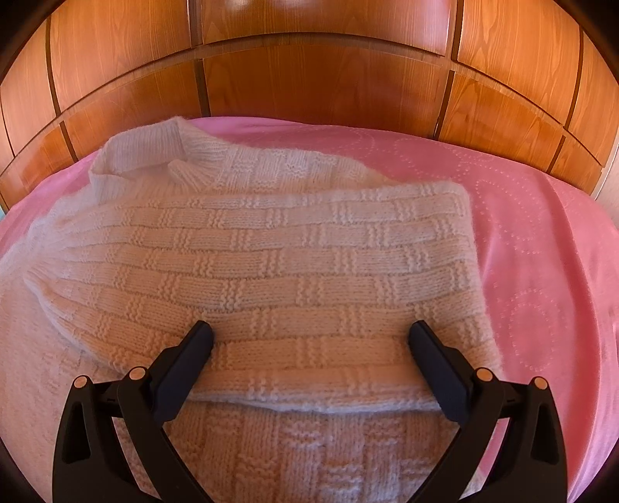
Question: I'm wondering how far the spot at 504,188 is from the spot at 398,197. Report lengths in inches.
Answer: 8.0 inches.

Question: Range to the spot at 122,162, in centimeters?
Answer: 17.8 centimeters.

